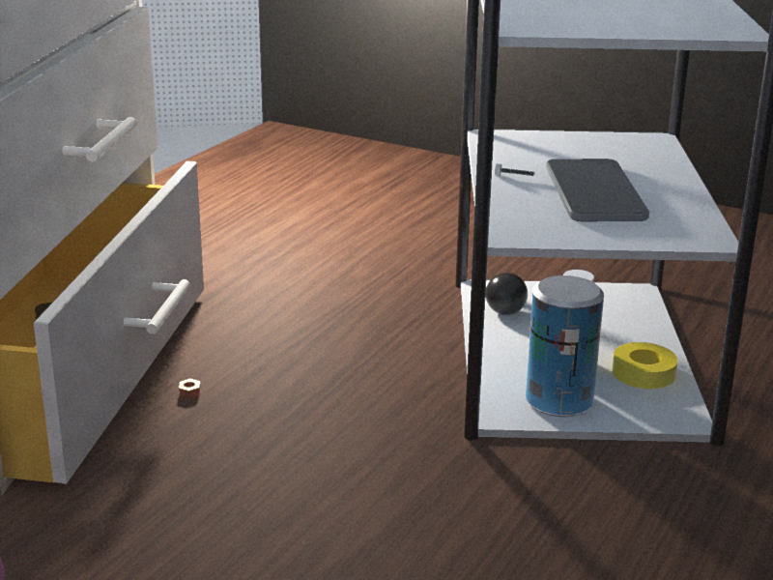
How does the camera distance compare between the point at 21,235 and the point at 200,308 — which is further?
the point at 200,308

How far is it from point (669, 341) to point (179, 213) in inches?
21.25

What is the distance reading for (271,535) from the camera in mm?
1008

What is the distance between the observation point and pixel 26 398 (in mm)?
1024

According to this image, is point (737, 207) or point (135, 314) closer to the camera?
point (135, 314)

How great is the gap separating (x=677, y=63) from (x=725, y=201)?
1.370ft

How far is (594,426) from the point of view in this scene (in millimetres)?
1152

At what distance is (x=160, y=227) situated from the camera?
4.071ft

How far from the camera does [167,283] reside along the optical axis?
1229 mm

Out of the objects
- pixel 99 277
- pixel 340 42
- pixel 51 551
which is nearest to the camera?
pixel 51 551

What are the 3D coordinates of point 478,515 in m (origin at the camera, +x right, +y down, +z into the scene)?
(0.078, 0.191, 1.036)

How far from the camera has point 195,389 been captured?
1.205 metres

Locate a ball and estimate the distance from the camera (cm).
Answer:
(506, 294), 133.4 cm

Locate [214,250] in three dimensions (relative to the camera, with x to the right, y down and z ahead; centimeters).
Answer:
(-21.6, -4.9, 153.4)

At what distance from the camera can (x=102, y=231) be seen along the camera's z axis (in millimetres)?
1385

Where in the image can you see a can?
(563, 345)

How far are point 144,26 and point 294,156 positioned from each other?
60.8cm

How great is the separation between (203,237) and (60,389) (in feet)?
1.877

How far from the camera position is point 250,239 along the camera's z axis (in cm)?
156.9
